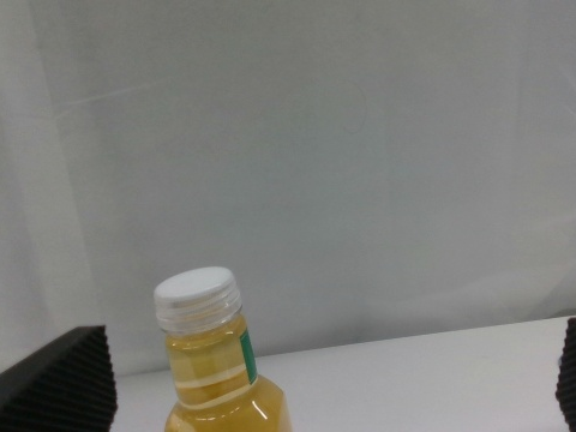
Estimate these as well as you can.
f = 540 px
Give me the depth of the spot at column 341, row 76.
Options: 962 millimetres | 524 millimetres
524 millimetres
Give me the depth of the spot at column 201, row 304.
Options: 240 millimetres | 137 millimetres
240 millimetres
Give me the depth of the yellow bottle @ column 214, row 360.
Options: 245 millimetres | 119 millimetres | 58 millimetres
245 millimetres
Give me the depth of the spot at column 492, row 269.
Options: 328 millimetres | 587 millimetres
587 millimetres
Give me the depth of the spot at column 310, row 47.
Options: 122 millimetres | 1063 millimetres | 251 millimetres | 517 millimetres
517 millimetres
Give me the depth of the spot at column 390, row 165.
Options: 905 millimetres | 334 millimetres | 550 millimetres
550 millimetres
